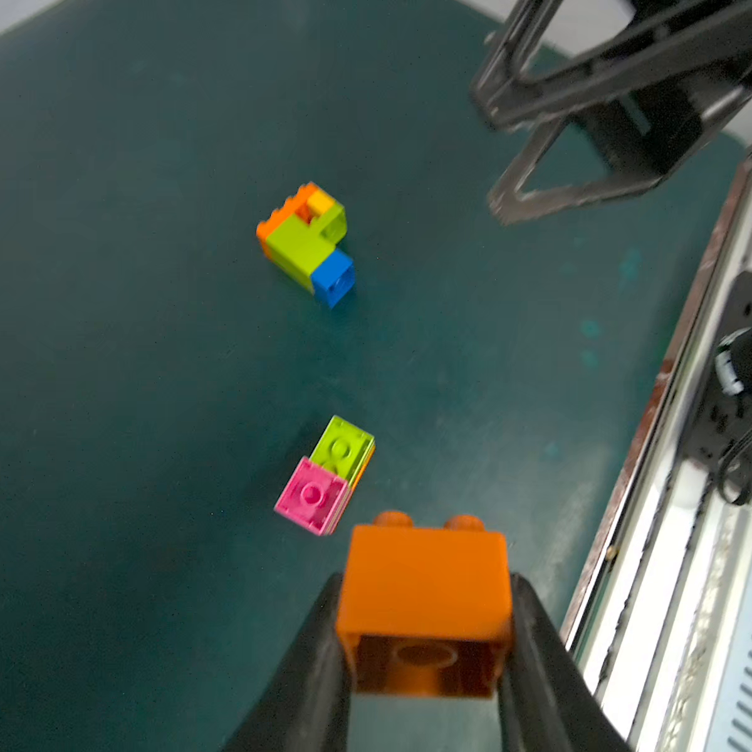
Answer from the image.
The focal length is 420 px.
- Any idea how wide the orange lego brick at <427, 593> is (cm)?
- About 3.2 centimetres.
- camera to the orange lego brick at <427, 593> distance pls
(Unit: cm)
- About 7.9 centimetres.
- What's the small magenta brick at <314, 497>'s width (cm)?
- About 3.9 centimetres.
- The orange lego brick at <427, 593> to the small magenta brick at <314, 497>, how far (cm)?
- About 19.9 centimetres.
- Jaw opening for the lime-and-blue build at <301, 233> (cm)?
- About 8.3 centimetres.
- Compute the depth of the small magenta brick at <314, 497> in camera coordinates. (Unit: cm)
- About 26.1 centimetres.
